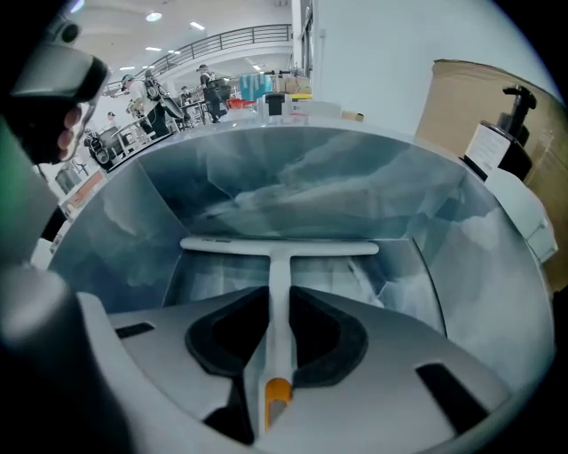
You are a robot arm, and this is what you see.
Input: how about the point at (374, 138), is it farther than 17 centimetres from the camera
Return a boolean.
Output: False
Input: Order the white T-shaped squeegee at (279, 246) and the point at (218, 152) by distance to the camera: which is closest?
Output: The nearer one is the point at (218, 152).
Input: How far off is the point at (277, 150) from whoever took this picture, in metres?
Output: I'd say 0.082 metres.
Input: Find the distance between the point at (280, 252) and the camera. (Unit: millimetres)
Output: Roughly 142 millimetres from the viewpoint.
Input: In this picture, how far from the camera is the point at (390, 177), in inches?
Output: It's about 3.6 inches away.
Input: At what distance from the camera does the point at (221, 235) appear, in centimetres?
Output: About 15.5 centimetres.
